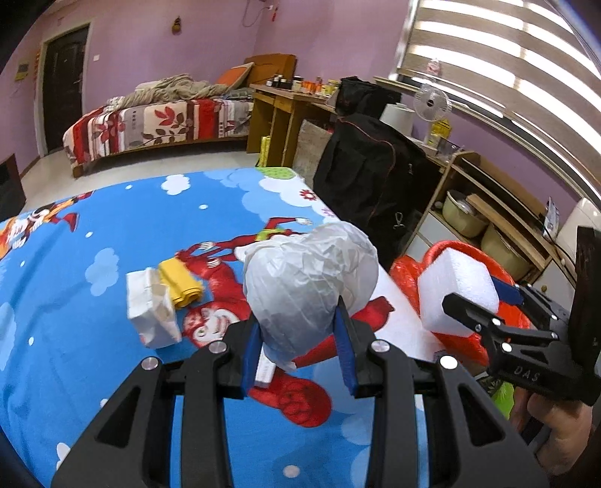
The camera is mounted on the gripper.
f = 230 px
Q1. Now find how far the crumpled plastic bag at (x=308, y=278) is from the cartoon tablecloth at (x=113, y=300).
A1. Around 24.7 centimeters

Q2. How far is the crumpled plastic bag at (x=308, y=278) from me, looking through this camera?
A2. Around 9.8 centimeters

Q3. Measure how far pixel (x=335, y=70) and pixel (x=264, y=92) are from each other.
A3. Around 62.1 centimeters

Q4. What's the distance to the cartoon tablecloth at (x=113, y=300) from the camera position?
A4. Around 19.9 centimeters

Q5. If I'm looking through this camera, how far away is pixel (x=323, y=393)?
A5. Around 18.3 centimeters

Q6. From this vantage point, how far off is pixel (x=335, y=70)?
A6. Around 139.5 centimeters

